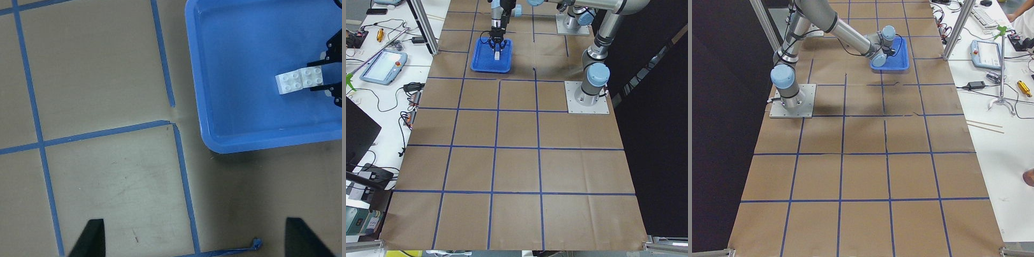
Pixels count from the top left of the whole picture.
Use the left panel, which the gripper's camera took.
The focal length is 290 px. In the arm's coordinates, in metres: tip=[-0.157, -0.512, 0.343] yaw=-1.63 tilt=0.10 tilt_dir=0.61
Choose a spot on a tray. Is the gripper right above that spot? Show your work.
Tray: at (197, 88)
Going straight down, the gripper lands at: (193, 142)
Offset right in the picture ≈ 0.008 m
Offset up in the picture ≈ 0.090 m
Picture right, in the arm's axes = (cos(yaw), sin(yaw)) = (cos(-1.63), sin(-1.63)) = (-0.059, -0.998)
Picture up, in the arm's axes = (-sin(yaw), cos(yaw)) = (0.998, -0.059)
Move = offset right × picture right + offset up × picture up = 0.008 × (-0.059, -0.998) + 0.090 × (0.998, -0.059) = (0.089, -0.013) m
Target = tip + move = (-0.157, -0.512) + (0.089, -0.013) = (-0.068, -0.525) m
Distance to move = √(0.089² + (-0.013)²) = 0.090 m
Lined up (within 0.02 m)? 0.090 ≥ 0.02, so no
